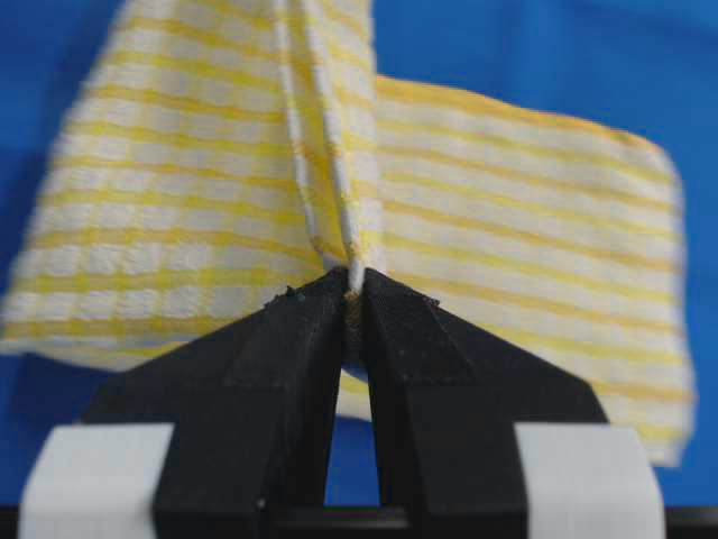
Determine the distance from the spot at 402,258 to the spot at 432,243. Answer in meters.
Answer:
0.013
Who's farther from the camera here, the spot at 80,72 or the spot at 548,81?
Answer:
spot at 548,81
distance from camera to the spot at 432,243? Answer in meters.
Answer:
0.254
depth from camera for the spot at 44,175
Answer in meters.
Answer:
0.243
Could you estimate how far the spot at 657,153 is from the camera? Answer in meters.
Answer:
0.286
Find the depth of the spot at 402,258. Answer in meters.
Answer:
0.249
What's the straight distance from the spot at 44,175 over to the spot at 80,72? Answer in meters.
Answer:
0.043
